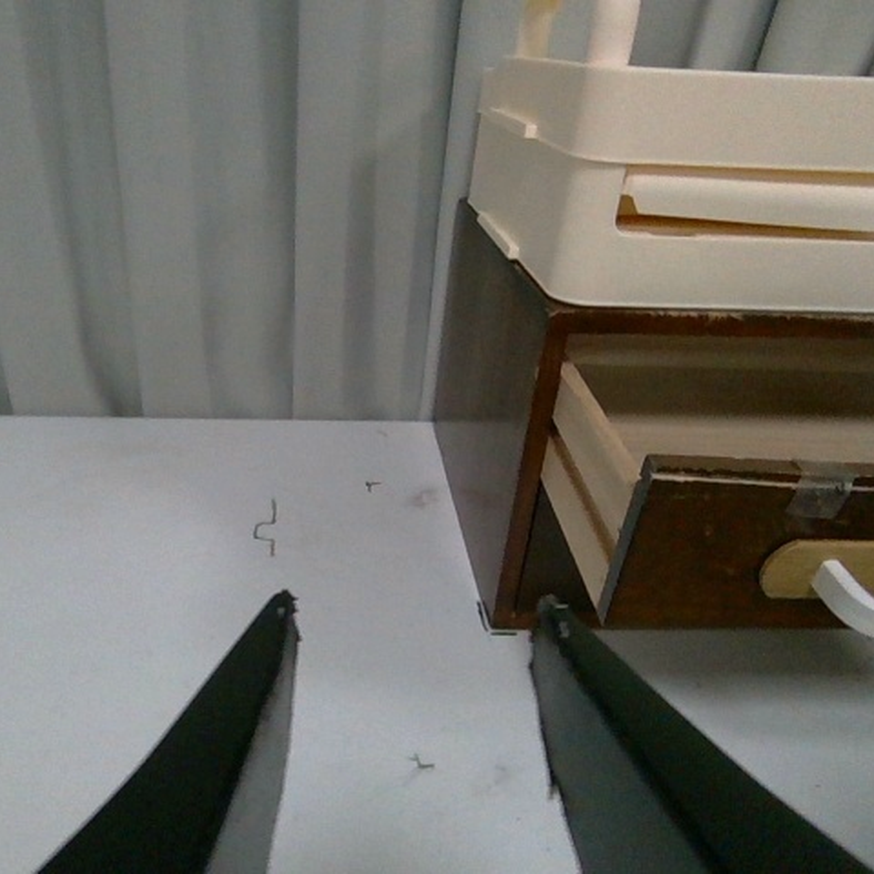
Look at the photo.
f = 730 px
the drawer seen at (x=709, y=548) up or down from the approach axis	down
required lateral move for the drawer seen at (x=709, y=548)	right
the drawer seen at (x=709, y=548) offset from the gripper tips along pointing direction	13.9 cm
